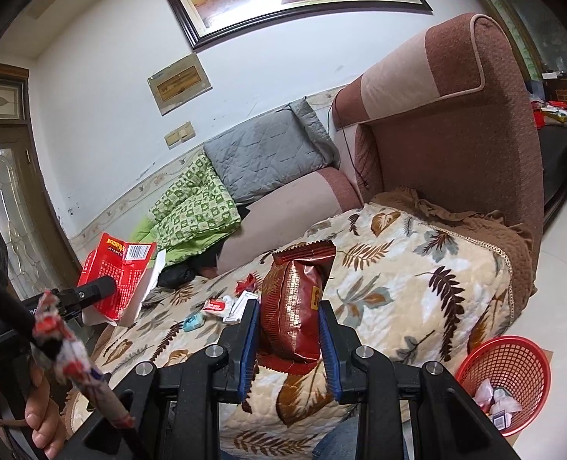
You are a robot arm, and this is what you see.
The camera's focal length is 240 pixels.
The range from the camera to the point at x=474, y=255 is 37.5 centimeters.
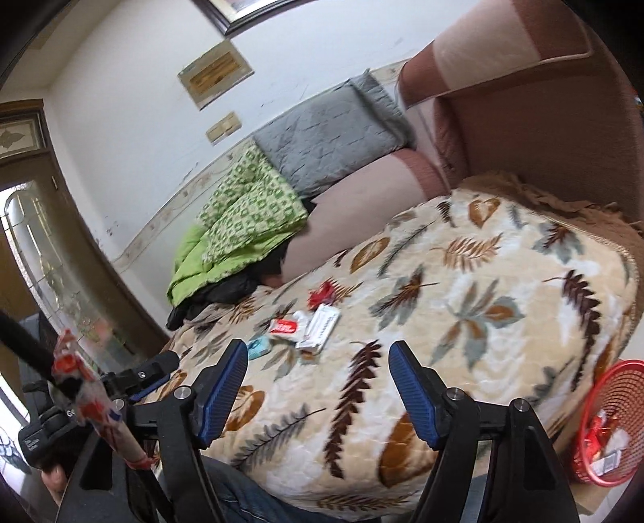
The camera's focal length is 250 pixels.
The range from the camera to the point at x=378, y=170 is 84.7 centimeters.
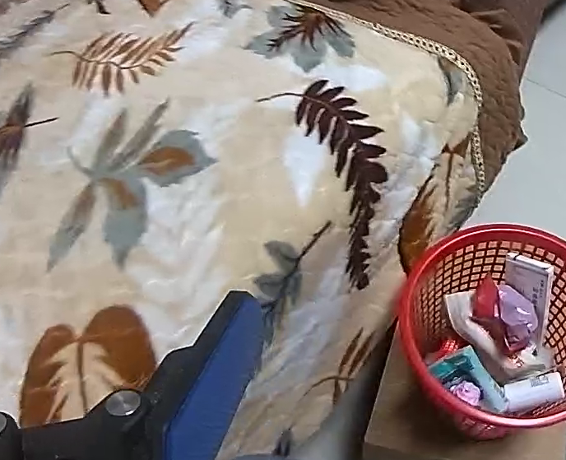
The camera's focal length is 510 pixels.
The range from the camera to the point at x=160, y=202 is 38.4 centimeters.
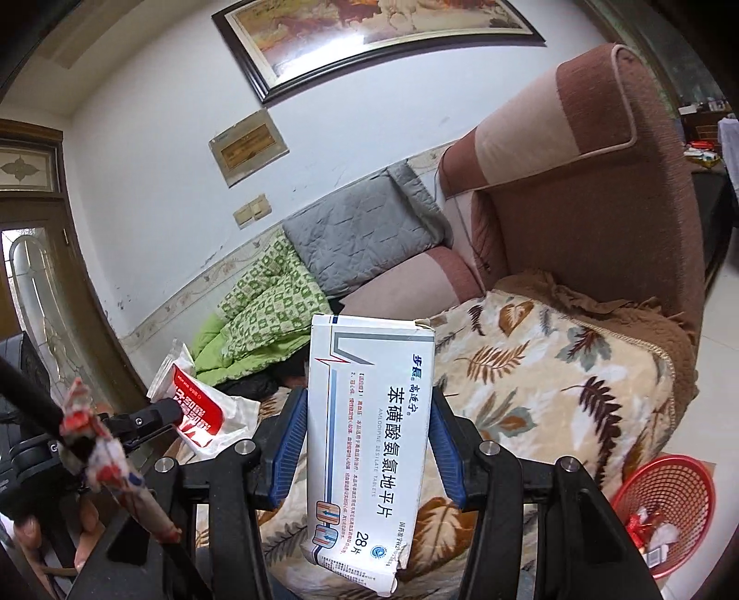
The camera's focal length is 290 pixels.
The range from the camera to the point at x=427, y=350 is 10.5 centimeters.
